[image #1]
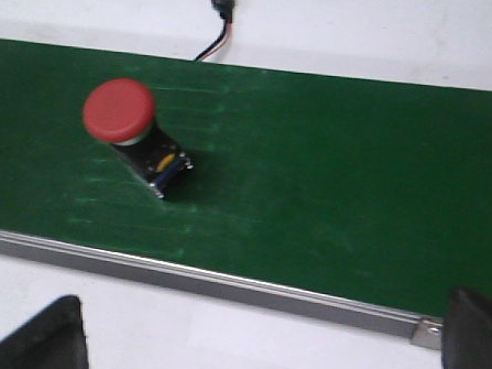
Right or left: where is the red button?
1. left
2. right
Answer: 1.
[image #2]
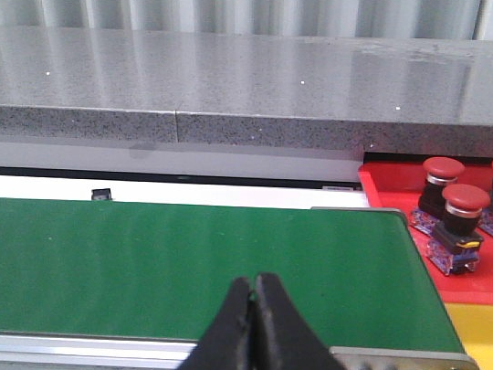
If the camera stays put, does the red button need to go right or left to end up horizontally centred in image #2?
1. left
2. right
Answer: 1.
